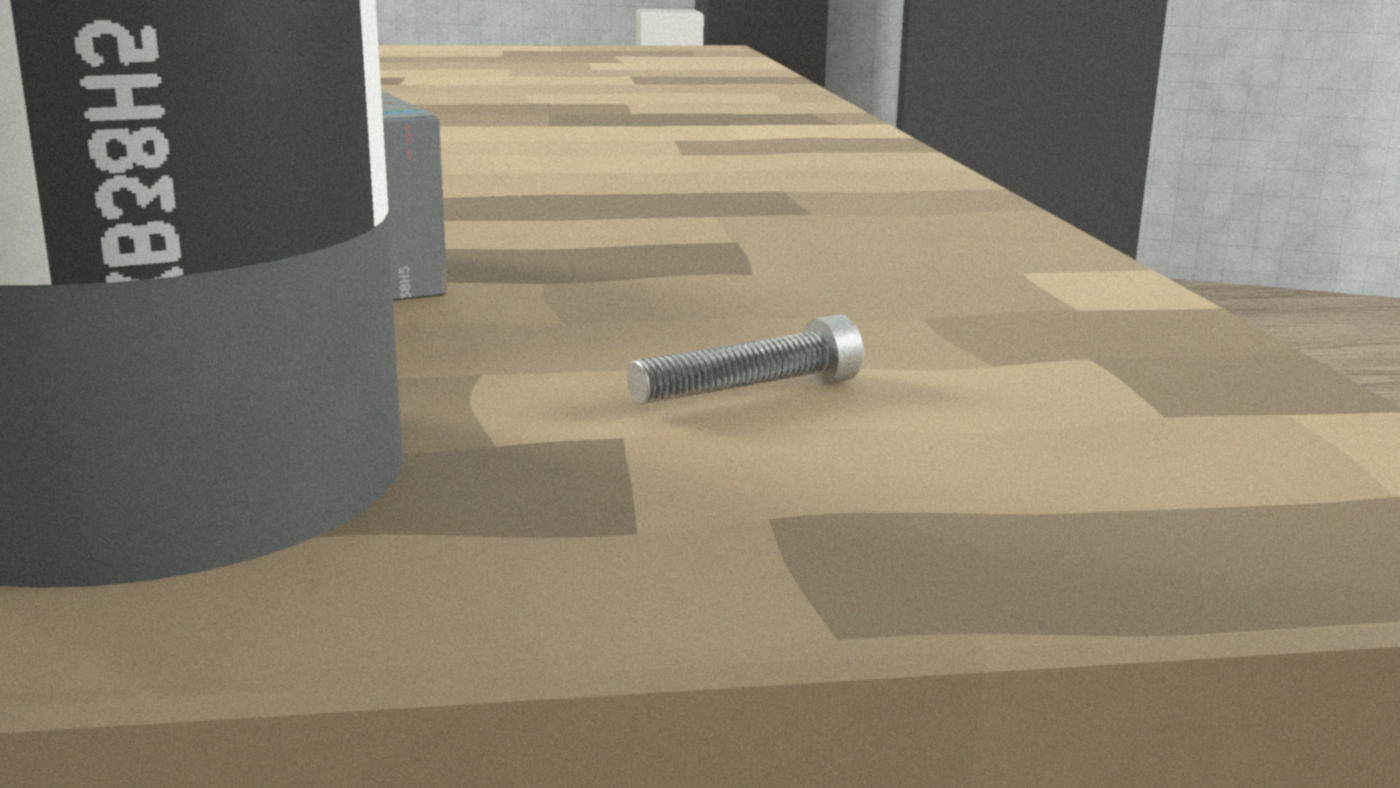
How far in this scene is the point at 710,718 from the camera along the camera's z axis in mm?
161

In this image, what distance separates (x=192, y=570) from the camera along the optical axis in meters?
0.181

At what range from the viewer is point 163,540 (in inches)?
7.01

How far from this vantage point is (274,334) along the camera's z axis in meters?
0.179

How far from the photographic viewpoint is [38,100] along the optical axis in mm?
157

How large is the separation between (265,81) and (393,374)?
2.11 inches

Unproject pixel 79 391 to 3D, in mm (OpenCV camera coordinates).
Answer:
(-76, 0, 169)

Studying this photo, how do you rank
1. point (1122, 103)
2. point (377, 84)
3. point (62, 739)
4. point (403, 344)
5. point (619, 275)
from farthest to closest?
point (1122, 103) → point (619, 275) → point (403, 344) → point (377, 84) → point (62, 739)

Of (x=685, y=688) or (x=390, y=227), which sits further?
(x=390, y=227)

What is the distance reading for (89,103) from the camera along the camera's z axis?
159mm

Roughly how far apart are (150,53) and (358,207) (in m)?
0.037

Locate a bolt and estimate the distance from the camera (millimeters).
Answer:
(752, 362), 245 millimeters

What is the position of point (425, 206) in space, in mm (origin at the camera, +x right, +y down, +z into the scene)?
(-60, -41, 303)

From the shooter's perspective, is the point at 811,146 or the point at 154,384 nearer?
the point at 154,384

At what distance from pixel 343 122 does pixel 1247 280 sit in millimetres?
3254

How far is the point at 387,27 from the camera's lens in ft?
11.818

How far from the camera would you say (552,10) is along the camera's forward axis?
3.453m

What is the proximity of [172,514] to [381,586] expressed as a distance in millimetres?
28
